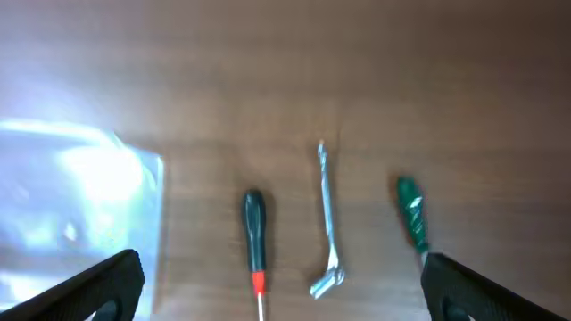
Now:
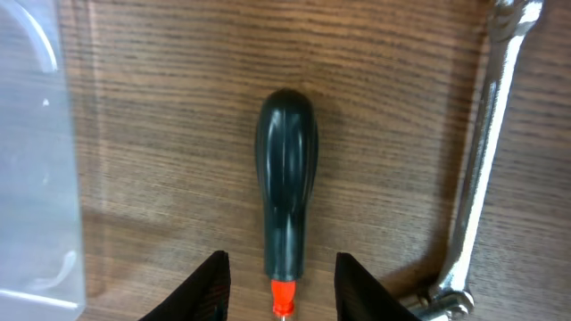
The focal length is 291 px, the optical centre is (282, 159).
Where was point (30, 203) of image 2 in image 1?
hidden
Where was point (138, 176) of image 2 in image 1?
[188, 234]
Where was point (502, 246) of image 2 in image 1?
[354, 247]
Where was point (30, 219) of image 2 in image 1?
hidden
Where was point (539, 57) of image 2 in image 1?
[342, 170]
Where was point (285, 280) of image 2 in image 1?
[260, 271]
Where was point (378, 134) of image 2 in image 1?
[292, 203]
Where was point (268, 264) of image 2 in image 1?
[251, 265]
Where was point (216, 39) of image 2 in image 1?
[226, 172]
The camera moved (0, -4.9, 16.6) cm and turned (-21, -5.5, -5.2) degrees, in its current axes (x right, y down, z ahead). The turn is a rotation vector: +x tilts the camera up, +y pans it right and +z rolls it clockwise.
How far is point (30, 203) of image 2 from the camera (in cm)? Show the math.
In image 1: hidden, so can't triangulate
Depth ≈ 14.2 cm
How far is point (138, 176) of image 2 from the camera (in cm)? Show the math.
In image 1: (188, 234)
Lens distortion: small
Corrected for the turn = (188, 234) rotated by (21, 5.5, 5.2) degrees = (218, 118)
Disparity in x = 218 − 138 = 80 px
Pixels from centre = 218 − 282 = -64 px
Depth = (focal length × move right − pixels from centre × move ahead) ÷ disparity = (291 × 0 − (-64) × 16.6) ÷ 80 = (0 − (-1062.4)) ÷ 80 = 1062.4 ÷ 80 = 13.3 cm
